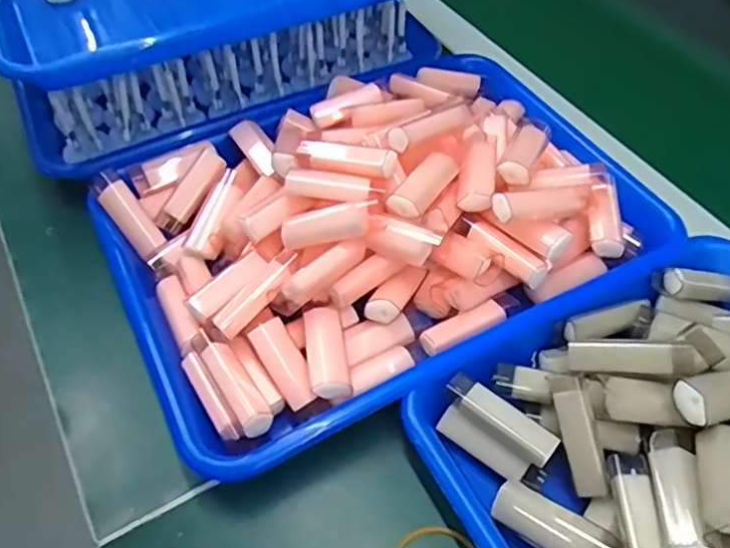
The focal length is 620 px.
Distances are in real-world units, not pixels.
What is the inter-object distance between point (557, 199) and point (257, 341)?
193 millimetres

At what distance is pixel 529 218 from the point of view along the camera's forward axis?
373mm

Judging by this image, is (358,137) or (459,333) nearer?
(459,333)

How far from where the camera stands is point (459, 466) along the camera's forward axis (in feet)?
1.05

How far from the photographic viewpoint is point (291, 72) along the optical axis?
516 millimetres

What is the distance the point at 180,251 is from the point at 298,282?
10.0 cm

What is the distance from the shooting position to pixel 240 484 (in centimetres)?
33.2

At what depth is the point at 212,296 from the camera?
1.164 ft

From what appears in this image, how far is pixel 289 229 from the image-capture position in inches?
14.30

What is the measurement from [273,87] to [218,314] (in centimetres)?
23.5

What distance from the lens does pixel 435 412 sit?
1.089ft

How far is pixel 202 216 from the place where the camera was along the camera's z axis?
0.40 m

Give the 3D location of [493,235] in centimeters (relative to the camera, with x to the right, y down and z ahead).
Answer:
(8.0, -2.4, 38.5)

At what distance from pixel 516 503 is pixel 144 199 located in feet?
0.98

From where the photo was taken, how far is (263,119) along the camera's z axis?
1.509 feet

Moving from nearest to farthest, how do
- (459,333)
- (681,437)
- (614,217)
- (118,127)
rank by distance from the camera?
(681,437) → (459,333) → (614,217) → (118,127)

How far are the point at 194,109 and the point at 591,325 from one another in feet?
1.10

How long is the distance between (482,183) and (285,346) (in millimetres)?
153

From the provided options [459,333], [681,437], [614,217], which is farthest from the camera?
[614,217]

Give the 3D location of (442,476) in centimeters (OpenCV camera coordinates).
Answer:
(3.9, 10.1, 30.9)

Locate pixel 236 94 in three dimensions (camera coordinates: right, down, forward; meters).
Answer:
(-0.100, -0.141, 0.485)
